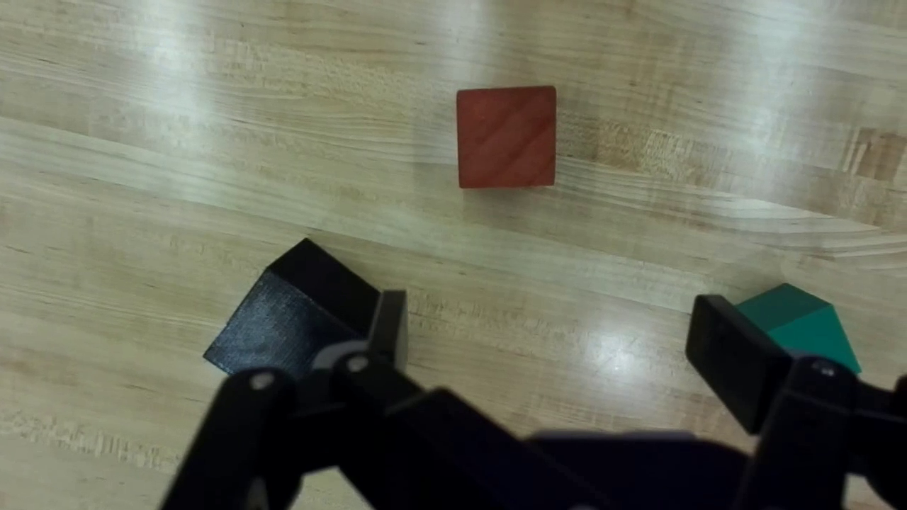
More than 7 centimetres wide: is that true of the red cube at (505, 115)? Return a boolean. false
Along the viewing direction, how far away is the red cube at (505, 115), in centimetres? 25.5
